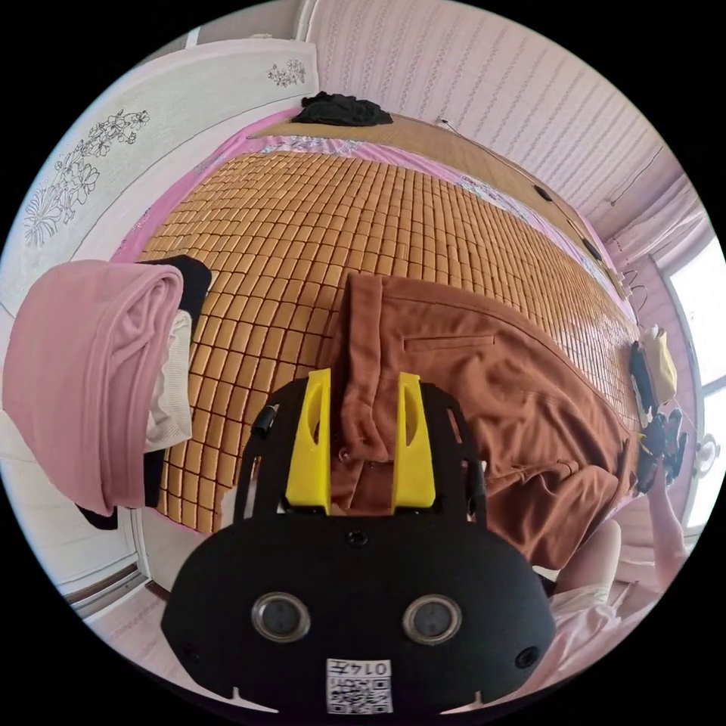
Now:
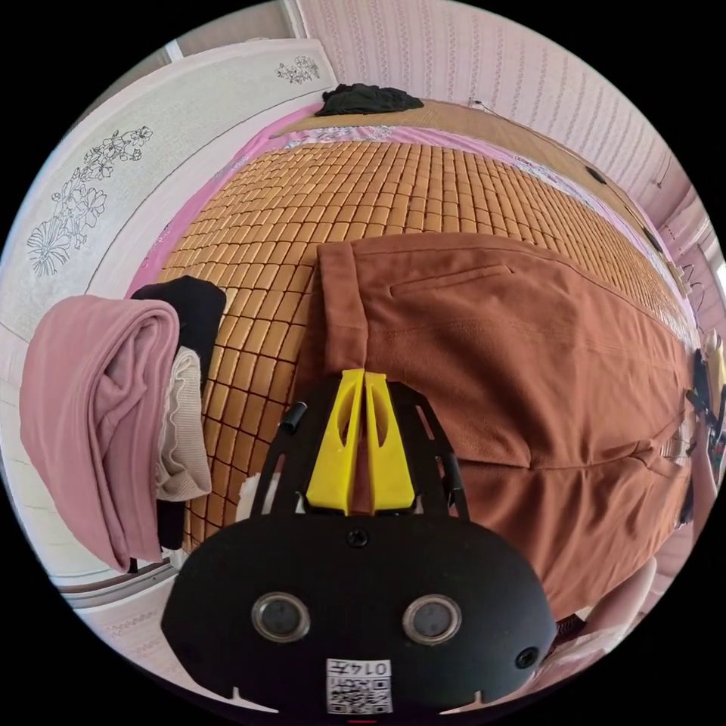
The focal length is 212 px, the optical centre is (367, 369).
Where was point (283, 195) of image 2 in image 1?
[258, 197]
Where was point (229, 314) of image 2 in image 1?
[212, 291]
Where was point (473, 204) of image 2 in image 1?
[412, 218]
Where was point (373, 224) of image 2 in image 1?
[330, 230]
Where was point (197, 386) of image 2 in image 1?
[187, 344]
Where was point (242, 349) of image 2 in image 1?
[224, 317]
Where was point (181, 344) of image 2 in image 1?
[179, 306]
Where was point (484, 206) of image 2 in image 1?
[421, 220]
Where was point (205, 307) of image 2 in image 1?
[197, 281]
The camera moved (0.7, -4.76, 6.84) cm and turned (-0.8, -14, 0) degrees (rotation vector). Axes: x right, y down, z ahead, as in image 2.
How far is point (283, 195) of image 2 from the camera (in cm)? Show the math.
In image 1: (258, 197)
Lens distortion: too large to triangulate
Depth ≈ 25.9 cm
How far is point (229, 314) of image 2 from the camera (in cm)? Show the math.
In image 1: (212, 291)
Lens distortion: too large to triangulate
Depth ≈ 20.6 cm
